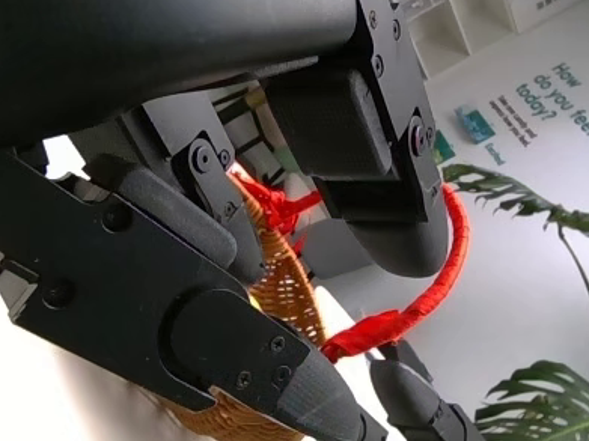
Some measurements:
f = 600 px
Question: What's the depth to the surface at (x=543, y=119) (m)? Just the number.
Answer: 3.37

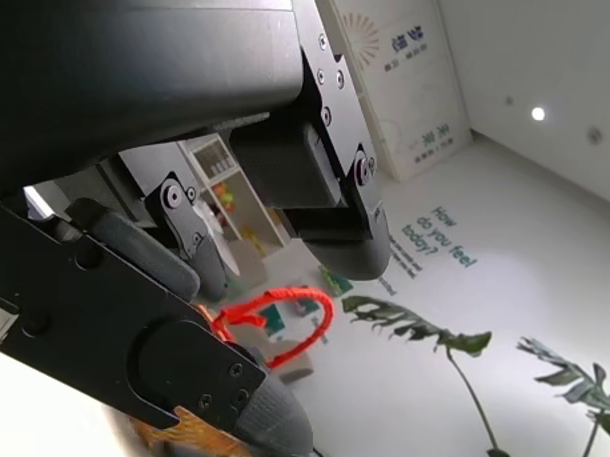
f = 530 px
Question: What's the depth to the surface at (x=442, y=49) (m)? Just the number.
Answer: 3.88

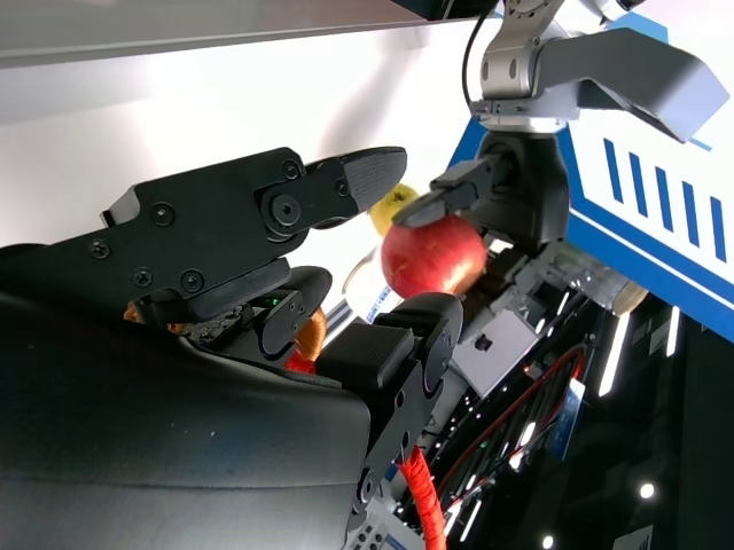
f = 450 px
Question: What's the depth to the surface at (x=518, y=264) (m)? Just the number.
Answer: 0.34

